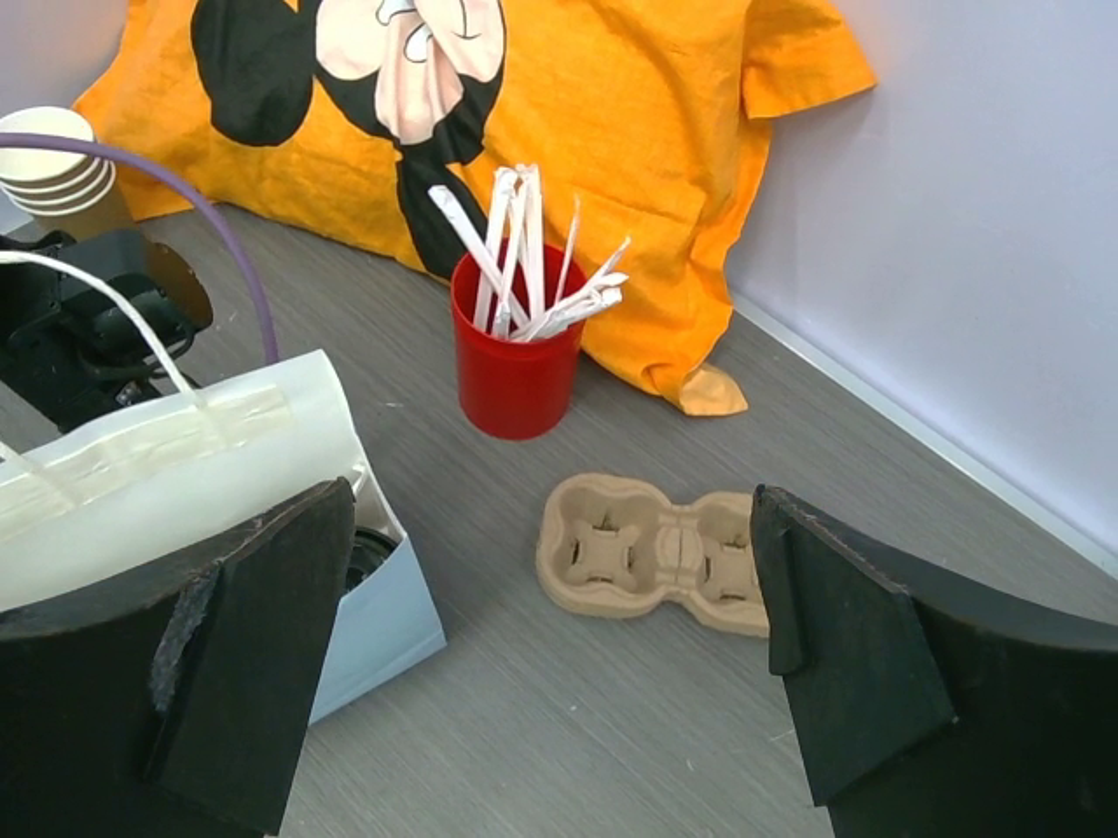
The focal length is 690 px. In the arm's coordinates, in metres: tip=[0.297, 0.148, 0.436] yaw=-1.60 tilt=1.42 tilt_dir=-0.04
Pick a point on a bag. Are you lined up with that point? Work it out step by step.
Bag: at (152, 479)
Spot straight below the gripper: (501, 735)
Offset right in the image ≈ -0.179 m
Offset up in the image ≈ 0.081 m
Image right, in the arm's axes = (cos(yaw), sin(yaw)) = (cos(-1.60), sin(-1.60)) = (-0.029, -1.000)
Image up, in the arm's axes = (-sin(yaw), cos(yaw)) = (1.000, -0.029)
Move = offset right * image right + offset up * image up = -0.179 * (-0.029, -1.000) + 0.081 * (1.000, -0.029) = (0.086, 0.177) m
Target = tip + move = (0.297, 0.148) + (0.086, 0.177) = (0.383, 0.325) m
Length of the move = sqrt(0.086^2 + 0.177^2) = 0.197 m
Lined up (within 0.02 m)? 0.197 >= 0.02, so no
